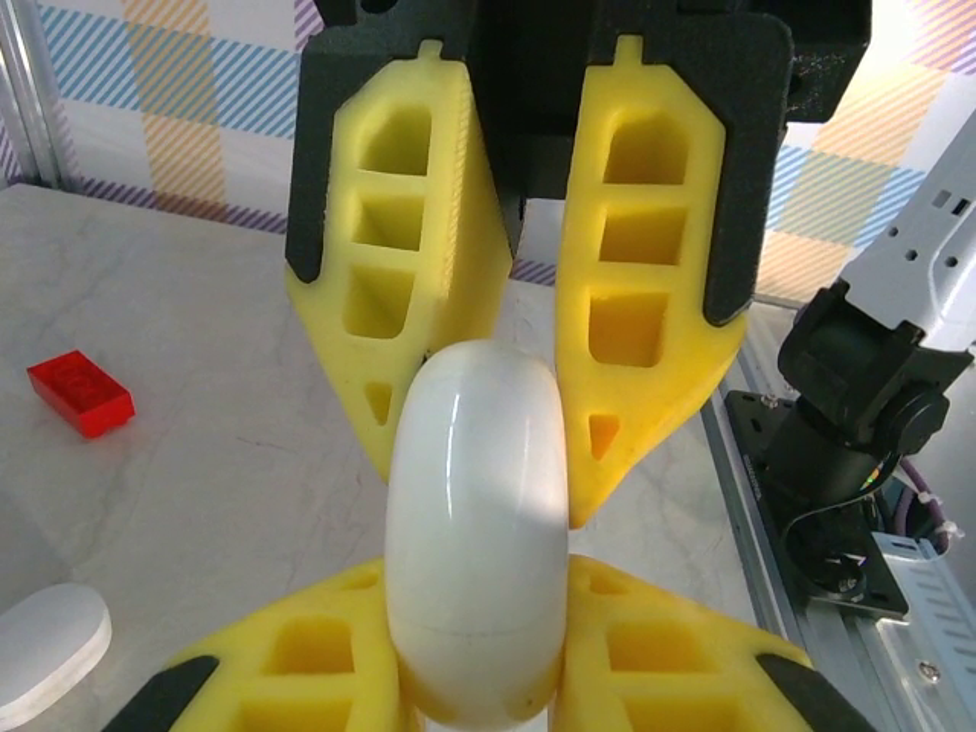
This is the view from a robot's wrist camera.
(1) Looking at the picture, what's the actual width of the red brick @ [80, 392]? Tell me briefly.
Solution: 36 mm wide.
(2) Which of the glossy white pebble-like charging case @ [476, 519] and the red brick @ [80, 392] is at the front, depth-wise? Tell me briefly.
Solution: Pretty sure it's the glossy white pebble-like charging case.
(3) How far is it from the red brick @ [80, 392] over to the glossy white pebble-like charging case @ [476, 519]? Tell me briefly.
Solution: My estimate is 398 mm.
